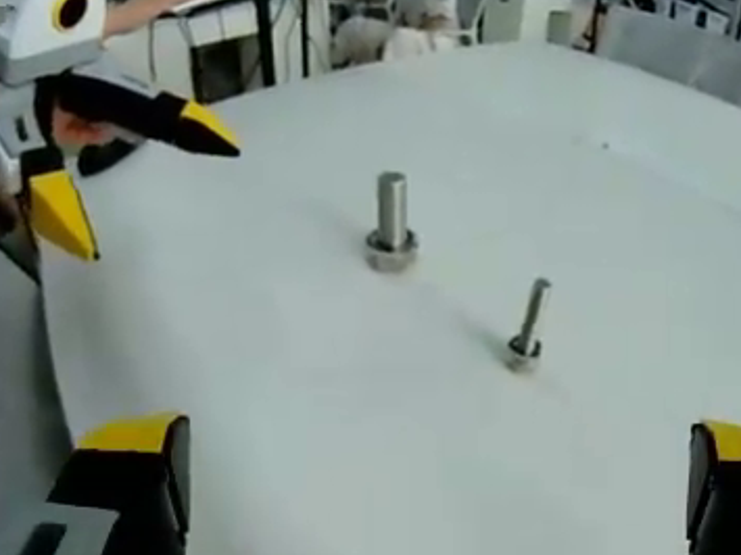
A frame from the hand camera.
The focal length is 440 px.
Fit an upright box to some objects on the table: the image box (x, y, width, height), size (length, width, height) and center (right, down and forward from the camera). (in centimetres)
silver metal bolt: [509, 278, 42, 93]; [1.5, 1.0, 5.7]; [8.3, 3.0, 21.9] cm

